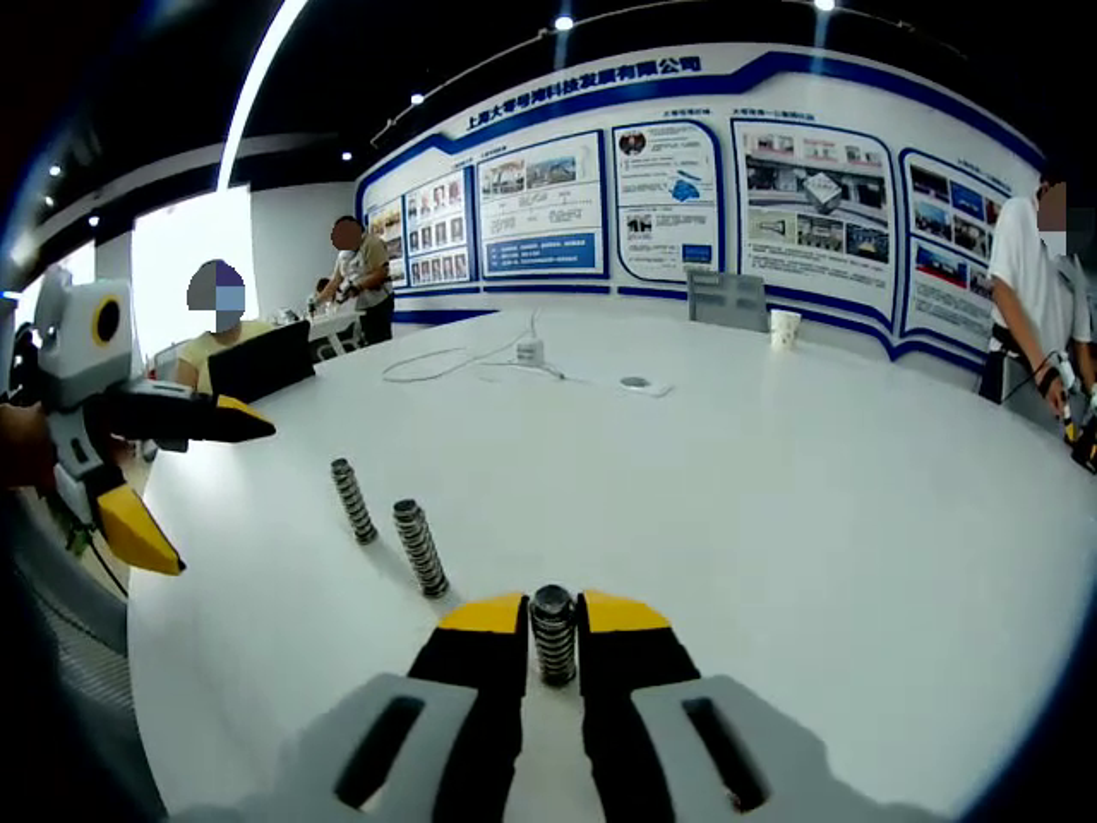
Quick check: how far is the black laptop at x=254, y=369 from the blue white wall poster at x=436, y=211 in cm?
312.9 centimeters

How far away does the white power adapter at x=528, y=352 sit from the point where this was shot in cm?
52.1 centimeters

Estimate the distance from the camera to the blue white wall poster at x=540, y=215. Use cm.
231.3 centimeters

